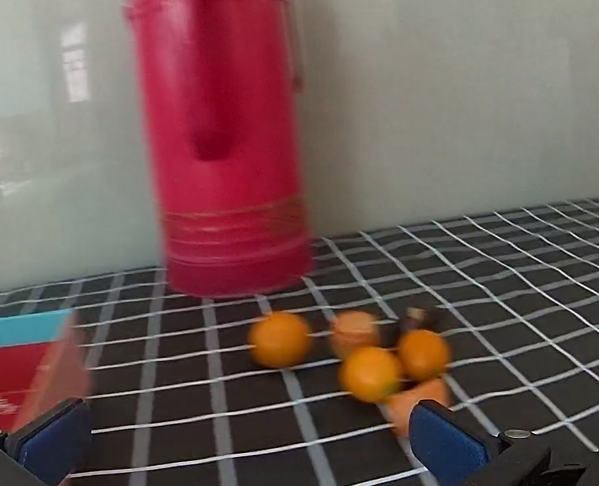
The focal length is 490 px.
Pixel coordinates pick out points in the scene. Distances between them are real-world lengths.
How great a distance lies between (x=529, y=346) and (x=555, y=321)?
46 mm

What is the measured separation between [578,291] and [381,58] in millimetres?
334

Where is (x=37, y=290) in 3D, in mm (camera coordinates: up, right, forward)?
(-48, -277, 470)

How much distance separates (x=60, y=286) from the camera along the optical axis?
0.476 metres

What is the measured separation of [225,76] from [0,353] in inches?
10.28

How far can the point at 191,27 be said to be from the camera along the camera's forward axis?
33.0 cm

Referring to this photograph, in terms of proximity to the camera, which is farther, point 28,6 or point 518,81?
point 518,81

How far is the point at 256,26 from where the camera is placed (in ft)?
1.226

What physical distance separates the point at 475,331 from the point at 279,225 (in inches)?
7.36

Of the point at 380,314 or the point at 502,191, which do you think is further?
the point at 502,191

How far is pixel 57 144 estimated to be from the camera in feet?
1.586

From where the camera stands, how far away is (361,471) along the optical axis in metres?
0.213

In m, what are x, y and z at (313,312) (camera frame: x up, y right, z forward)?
(-0.054, 0.011, 0.380)

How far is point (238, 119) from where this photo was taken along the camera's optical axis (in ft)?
1.259

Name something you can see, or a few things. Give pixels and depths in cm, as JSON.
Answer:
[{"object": "bench", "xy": [549, 331], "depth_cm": 31.9}]

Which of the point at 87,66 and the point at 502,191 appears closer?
the point at 87,66

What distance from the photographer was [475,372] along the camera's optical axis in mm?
282

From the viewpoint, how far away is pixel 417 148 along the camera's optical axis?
57.9 cm
